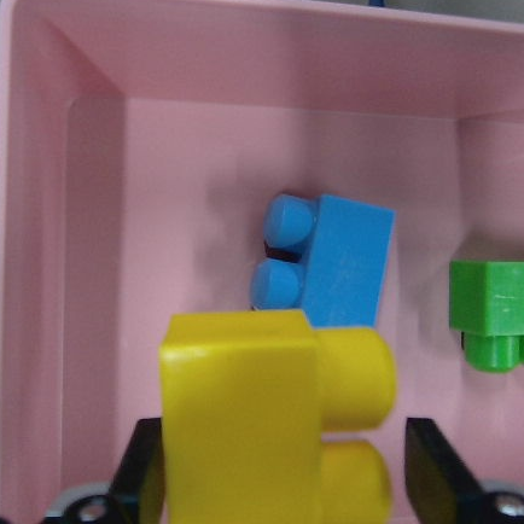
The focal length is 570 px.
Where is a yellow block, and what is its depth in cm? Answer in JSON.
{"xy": [250, 384], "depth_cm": 13.2}
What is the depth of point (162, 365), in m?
0.132
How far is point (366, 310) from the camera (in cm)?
28.3
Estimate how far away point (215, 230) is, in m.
0.294
